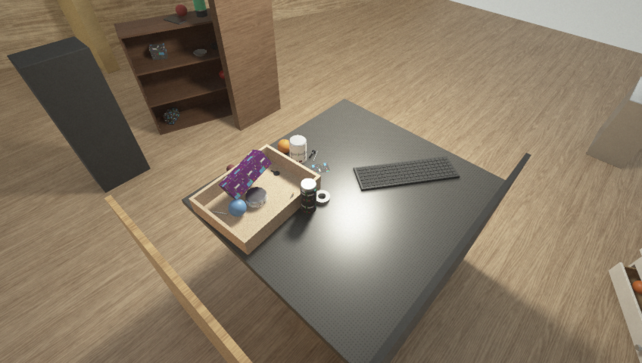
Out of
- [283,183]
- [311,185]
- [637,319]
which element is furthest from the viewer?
[637,319]

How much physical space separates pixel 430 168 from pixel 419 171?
2.23 inches

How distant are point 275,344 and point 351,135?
3.436 feet

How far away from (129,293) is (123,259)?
22.4 cm

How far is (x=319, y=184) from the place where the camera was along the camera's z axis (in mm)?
1316

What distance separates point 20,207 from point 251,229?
1.830m

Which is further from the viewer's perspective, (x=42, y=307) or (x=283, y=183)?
(x=42, y=307)

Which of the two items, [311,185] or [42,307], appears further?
[42,307]

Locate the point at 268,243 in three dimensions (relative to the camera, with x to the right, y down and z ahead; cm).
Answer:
(-18.7, 21.9, 116.5)

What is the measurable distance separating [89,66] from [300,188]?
1.400 metres

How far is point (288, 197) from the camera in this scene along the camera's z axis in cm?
130.7

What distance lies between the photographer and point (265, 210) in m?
1.261

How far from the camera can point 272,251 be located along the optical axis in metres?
1.143

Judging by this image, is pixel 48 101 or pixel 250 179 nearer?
pixel 250 179

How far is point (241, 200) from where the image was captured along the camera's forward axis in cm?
121.5

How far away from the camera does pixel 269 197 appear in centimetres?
130.8

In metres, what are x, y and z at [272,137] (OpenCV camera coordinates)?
(-0.375, -0.345, 2.562)

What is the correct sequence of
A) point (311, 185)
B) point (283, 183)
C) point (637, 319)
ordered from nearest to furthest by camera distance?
point (311, 185) < point (283, 183) < point (637, 319)

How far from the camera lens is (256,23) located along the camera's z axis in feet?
7.205

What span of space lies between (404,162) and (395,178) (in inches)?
4.22

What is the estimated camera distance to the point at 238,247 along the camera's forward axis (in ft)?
3.773

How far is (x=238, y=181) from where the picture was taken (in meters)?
1.196

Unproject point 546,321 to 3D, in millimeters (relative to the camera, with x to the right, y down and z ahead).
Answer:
(1117, 694, 1623)
